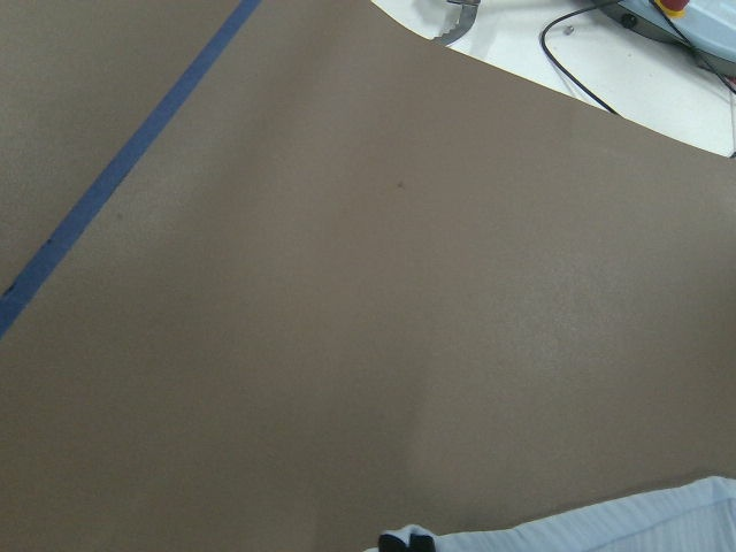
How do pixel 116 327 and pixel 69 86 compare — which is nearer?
pixel 116 327

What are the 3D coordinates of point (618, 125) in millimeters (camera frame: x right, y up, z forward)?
(153, 94, 327)

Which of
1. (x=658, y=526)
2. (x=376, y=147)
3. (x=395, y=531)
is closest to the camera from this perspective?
(x=395, y=531)

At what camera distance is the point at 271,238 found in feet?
0.784

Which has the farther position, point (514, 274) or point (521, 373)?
point (514, 274)

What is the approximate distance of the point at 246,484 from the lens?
0.189 meters

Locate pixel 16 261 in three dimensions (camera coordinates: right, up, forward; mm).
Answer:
(-139, 7, 210)

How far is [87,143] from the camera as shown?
0.244m

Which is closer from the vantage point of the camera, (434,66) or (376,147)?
(376,147)

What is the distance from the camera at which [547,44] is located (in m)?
0.528

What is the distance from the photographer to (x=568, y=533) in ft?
0.666

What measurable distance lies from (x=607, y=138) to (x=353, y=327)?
0.671 feet

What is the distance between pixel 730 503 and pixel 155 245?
26.4 centimetres

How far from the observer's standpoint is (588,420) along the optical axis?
0.228m

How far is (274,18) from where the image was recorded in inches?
12.20

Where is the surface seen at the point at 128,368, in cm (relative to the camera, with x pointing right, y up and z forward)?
(-9.0, -3.3, 19.9)

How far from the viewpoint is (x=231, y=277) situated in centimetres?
22.6

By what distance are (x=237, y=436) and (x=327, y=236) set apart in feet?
0.316

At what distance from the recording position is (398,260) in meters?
0.248

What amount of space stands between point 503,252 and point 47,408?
7.96 inches

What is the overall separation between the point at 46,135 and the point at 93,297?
8.7 centimetres

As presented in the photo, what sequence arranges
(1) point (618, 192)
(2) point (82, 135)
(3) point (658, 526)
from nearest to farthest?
(3) point (658, 526)
(2) point (82, 135)
(1) point (618, 192)

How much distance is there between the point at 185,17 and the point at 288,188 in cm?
12.7
